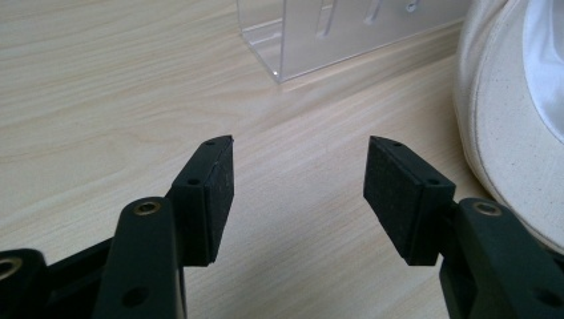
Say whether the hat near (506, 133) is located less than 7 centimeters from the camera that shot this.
No.

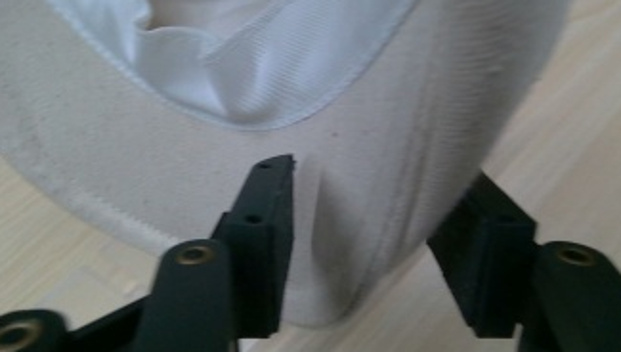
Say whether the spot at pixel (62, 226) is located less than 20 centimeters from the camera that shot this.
No.

